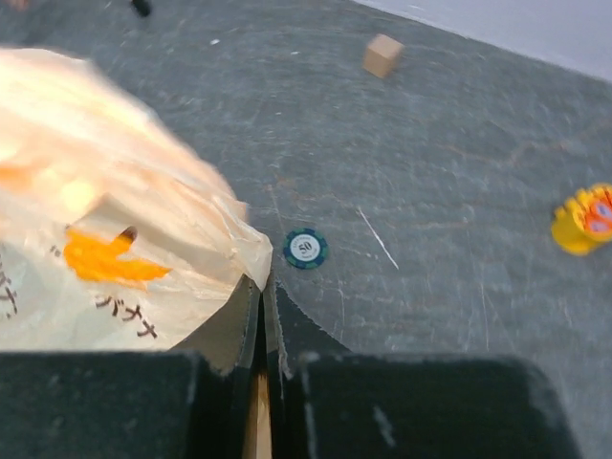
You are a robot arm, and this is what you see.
Looking at a see-through print of this image from the printed side, is the blue chip at (306, 246) to the right or left of the yellow-orange toy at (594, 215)?
left
If only the left half of the picture were blacked out, would the yellow-orange toy be mostly blacked out too?
no
